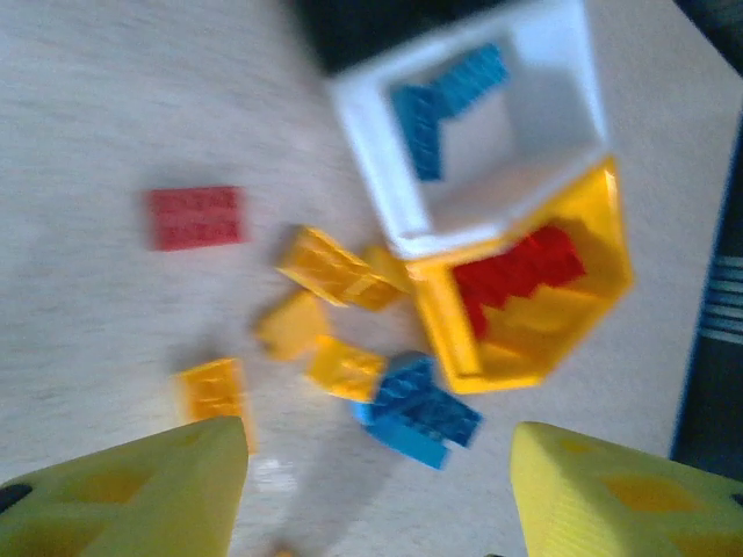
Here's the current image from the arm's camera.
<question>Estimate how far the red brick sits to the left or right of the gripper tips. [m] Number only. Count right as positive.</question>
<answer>-0.098</answer>
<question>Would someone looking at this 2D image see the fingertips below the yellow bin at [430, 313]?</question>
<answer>Yep</answer>
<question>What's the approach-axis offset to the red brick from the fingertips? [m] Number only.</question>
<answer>0.159</answer>
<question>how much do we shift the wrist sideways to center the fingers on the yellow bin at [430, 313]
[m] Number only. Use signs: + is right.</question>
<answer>+0.036</answer>
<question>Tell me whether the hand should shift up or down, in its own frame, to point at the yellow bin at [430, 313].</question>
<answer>down</answer>
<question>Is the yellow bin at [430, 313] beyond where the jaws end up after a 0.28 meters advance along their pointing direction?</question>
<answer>Nope</answer>
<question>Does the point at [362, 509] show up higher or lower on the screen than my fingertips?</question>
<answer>Lower</answer>
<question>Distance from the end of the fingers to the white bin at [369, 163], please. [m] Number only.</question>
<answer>0.214</answer>
